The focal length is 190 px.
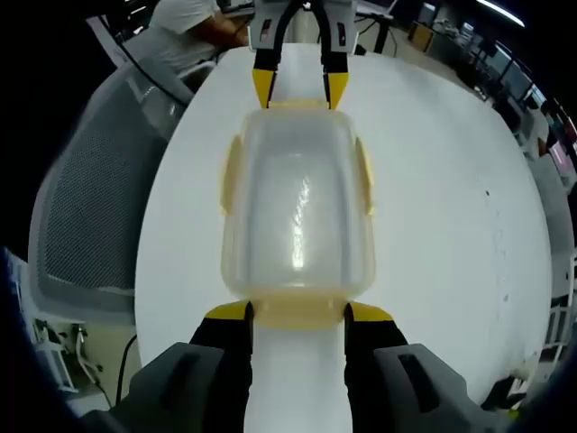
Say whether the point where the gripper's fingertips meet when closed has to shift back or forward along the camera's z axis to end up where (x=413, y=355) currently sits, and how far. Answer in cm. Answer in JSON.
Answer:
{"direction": "back", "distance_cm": 8.2}

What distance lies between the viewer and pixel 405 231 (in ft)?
0.658

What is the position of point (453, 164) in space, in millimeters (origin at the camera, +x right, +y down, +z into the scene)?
(276, -95, 238)

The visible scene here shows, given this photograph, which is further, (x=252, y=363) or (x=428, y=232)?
(x=428, y=232)

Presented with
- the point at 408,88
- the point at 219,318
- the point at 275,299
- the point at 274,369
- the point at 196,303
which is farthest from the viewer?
the point at 408,88

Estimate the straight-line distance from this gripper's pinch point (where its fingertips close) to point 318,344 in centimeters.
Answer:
8.1

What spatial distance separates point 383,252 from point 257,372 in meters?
0.191

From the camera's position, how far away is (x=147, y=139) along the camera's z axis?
230 millimetres

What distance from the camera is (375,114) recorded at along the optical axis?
0.872ft

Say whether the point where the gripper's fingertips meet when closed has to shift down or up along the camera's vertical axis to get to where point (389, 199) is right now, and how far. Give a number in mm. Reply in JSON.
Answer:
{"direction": "up", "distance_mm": 79}

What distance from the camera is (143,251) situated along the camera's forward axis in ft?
0.632

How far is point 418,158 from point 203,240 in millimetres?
317

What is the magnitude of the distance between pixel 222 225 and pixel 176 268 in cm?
7.8

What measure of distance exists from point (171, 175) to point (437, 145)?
435mm

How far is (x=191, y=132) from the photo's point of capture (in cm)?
25.5

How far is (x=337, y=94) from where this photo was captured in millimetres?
157

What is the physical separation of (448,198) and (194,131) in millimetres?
410

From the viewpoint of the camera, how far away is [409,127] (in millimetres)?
260

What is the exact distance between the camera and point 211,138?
0.813 feet

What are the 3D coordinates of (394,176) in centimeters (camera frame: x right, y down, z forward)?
(13.1, -5.7, 22.5)

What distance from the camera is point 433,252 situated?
0.629 feet

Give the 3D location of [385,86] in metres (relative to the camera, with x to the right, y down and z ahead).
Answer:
(0.193, -0.286, 0.304)

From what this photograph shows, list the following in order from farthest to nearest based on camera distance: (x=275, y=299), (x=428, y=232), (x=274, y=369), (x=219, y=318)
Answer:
(x=428, y=232)
(x=274, y=369)
(x=275, y=299)
(x=219, y=318)

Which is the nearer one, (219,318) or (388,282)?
(219,318)

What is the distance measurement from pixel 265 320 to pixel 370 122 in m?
0.298

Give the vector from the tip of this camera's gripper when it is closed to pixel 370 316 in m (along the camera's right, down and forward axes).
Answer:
(0.028, -0.004, -0.042)

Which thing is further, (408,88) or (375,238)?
(408,88)
